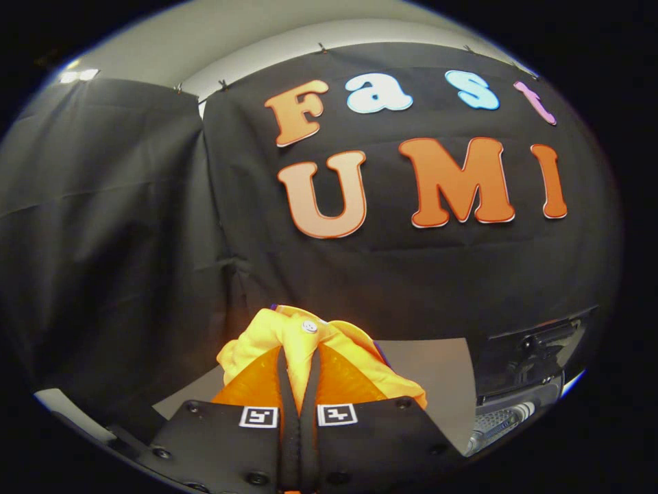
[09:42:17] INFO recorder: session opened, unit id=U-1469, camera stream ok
Input: Which one is farther, camera-wise: the spot at pixel (x=276, y=121) or the spot @ (x=437, y=378)?
Output: The spot at pixel (x=276, y=121)
Input: Answer this for the image: the spot at pixel (x=462, y=173) closer to the camera than the spot at pixel (x=211, y=96)?
Output: Yes
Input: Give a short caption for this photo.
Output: Gripper holding yellow cloth before a lettered backdrop
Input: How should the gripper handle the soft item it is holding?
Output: Keep a firm but gentle grip so the fabric doesn't slip or get pulled out of shape.
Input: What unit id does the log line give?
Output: The log line gives the unit id as U-1469.
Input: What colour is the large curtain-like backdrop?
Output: Black
Input: Where along the depth axis is the spot at pixel (x=266, y=298), counting from the camera, in metres?
Output: 0.893 meters
